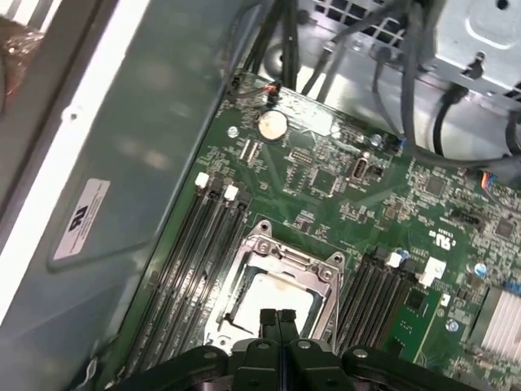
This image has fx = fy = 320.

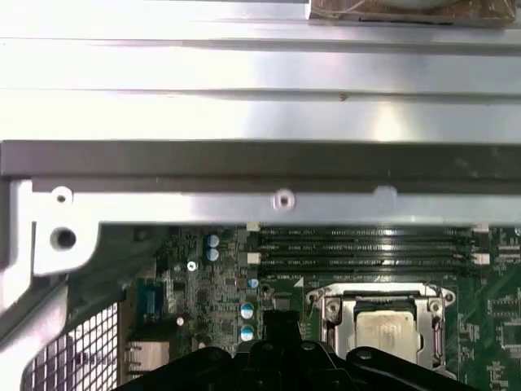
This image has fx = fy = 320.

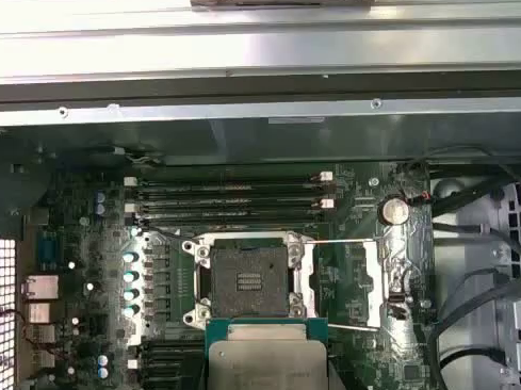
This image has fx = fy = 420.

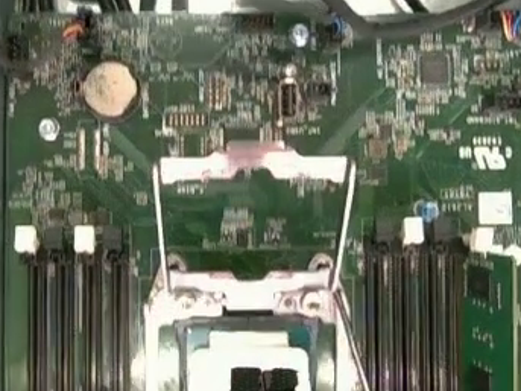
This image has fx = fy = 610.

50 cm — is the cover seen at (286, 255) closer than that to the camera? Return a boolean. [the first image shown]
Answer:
true
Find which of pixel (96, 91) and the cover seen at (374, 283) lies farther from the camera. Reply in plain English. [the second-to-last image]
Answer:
The farther one is the cover seen at (374, 283).
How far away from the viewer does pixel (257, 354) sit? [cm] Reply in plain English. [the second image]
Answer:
About 11 cm from the camera.
